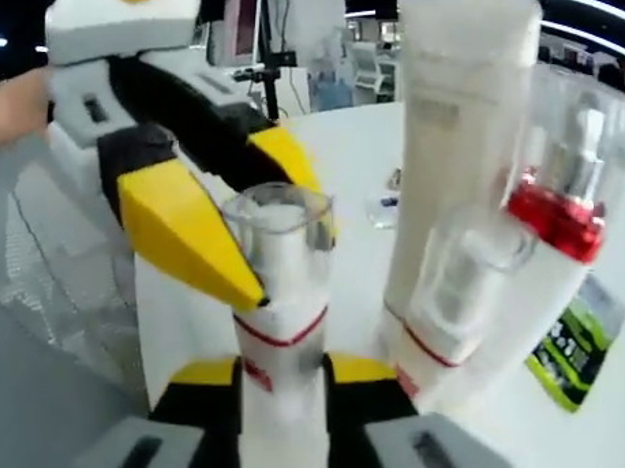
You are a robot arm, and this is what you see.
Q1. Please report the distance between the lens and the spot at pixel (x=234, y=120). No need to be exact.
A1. 10 cm from the camera.

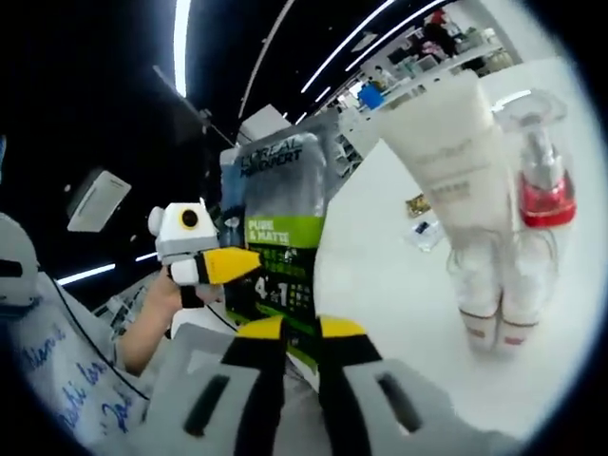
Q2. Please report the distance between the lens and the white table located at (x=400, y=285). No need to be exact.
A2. 22 cm from the camera.

